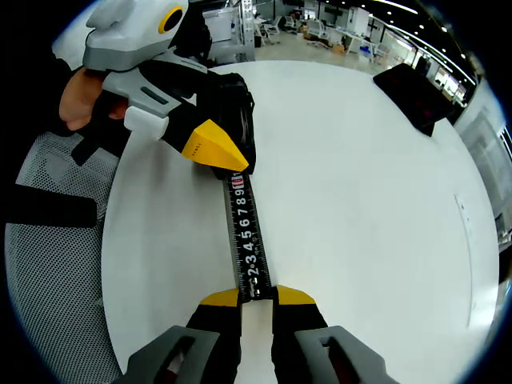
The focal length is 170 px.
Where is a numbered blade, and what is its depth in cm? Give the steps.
Position in the image: (248, 251)
Endpoints: (230, 239), (260, 233)
Size in pixels = √((260 - 230)² + (239 - 233)²) = 31 px
Real size ≈ 2.2 cm
Distance = focal length × real size / size in pixels = 170 × 2.2 / 31 = 12.1 cm
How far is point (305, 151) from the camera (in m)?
0.173
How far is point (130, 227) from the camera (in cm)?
14.8
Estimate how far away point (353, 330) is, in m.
0.102
